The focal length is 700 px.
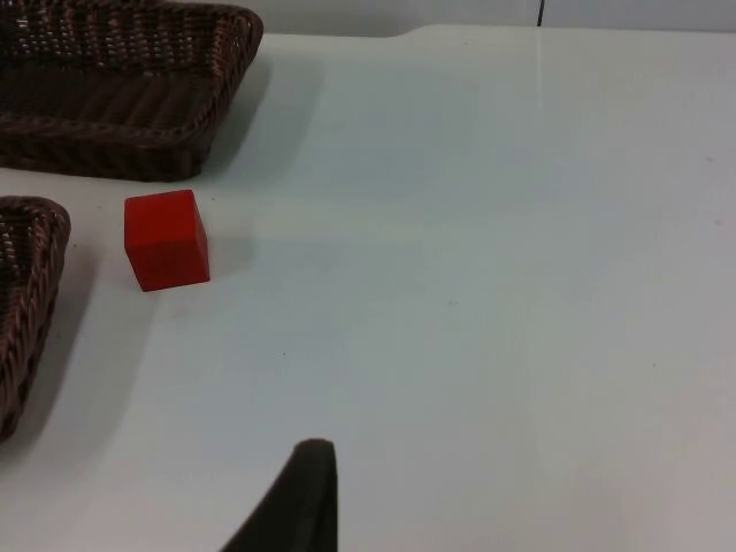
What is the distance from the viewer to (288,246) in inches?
20.92

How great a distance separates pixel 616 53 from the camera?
0.686 metres

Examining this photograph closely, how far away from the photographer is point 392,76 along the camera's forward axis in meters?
0.676

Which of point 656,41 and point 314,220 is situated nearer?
point 314,220

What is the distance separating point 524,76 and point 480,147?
0.385 ft

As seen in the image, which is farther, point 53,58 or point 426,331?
point 53,58

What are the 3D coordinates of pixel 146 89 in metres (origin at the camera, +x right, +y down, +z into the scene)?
(-0.201, -0.190, 0.647)

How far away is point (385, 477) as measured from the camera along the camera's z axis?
40.5 cm

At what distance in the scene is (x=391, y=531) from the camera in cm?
38.5

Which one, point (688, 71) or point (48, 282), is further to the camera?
point (688, 71)

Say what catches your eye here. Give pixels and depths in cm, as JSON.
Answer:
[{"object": "red plain-faced cube", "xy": [167, 239], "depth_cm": 46.9}]

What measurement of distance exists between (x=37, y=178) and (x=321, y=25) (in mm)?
332

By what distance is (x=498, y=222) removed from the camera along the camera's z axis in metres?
0.540

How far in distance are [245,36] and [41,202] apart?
0.780 ft

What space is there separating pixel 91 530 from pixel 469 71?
0.513 m

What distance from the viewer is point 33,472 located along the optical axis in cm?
41.7

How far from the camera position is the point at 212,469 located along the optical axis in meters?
0.413

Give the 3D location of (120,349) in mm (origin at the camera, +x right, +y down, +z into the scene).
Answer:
(-165, 36, 473)
